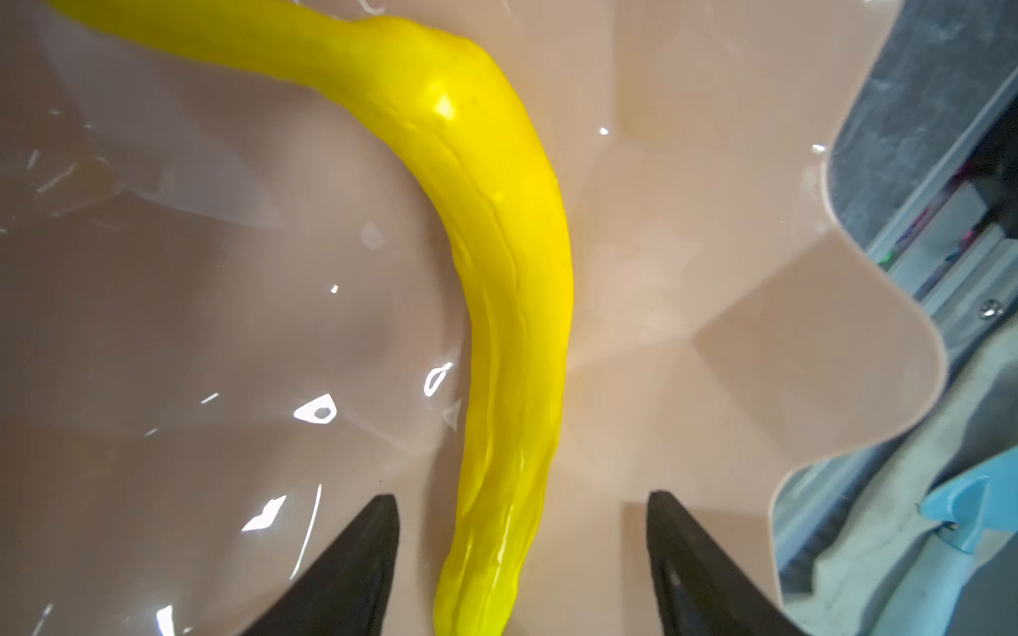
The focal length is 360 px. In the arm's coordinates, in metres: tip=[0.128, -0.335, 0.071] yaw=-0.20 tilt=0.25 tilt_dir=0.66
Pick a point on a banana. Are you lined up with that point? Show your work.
Banana: pixel (512, 265)
Spot straight below the gripper: (491, 413)
Error right in the image ≈ 0.003 m
Error up in the image ≈ 0.061 m
Image right, in the arm's axes = (cos(yaw), sin(yaw)) = (cos(-0.20), sin(-0.20)) = (0.980, -0.199)
Image up, in the arm's axes = (-sin(yaw), cos(yaw)) = (0.199, 0.980)
Move = error right × image right + error up × image up = 0.003 × (0.980, -0.199) + 0.061 × (0.199, 0.980) = (0.015, 0.059) m
Target = tip + move = (0.128, -0.335) + (0.015, 0.059) = (0.143, -0.276) m
Distance to move = √(0.015² + 0.059²) = 0.061 m
Lined up (within 0.02 m)? 0.061 ≥ 0.02, so no
